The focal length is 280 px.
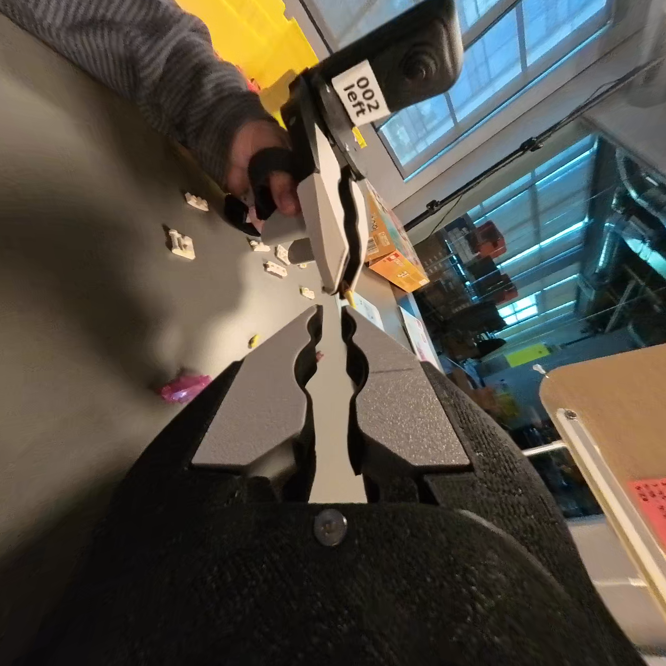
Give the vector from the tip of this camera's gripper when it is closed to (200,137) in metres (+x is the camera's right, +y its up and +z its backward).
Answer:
(-0.098, 0.131, -0.054)

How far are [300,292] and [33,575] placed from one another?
23.7 cm

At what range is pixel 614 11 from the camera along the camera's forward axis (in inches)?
93.73

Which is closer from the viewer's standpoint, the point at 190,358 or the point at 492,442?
the point at 492,442

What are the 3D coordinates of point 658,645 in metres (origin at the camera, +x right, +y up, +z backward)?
(2.775, -2.663, -2.379)

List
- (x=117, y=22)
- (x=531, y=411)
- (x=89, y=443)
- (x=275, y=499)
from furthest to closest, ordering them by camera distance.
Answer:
(x=531, y=411), (x=117, y=22), (x=89, y=443), (x=275, y=499)

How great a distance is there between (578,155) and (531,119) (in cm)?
129.6

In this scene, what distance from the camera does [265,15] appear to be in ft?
1.268

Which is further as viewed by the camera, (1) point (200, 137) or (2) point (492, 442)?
(1) point (200, 137)

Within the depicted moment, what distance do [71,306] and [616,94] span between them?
4.268 meters

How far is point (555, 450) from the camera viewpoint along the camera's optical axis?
12.076 ft

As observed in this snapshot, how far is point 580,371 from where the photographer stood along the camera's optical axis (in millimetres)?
407

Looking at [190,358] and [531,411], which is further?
[531,411]

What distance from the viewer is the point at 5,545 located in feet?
0.267

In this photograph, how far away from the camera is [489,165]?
2999mm

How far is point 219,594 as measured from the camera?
0.140ft

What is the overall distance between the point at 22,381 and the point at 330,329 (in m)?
0.232

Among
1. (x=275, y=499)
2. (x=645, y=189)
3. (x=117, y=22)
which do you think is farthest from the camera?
(x=645, y=189)

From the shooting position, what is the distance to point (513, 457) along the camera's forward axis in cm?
6.6

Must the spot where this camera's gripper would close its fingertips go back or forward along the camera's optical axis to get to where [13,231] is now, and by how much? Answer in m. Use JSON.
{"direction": "back", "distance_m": 0.037}

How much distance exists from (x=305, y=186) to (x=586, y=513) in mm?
4366

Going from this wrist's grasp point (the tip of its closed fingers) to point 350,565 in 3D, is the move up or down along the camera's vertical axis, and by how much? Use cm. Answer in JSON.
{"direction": "down", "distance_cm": 5.1}

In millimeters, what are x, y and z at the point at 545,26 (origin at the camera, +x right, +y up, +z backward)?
(1856, 2674, -2438)

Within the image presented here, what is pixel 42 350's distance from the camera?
0.351ft

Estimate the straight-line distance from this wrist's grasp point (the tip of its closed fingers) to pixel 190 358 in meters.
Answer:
0.083

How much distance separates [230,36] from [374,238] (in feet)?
1.099

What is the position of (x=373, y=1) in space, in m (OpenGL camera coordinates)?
(0.308, 2.504, -2.109)
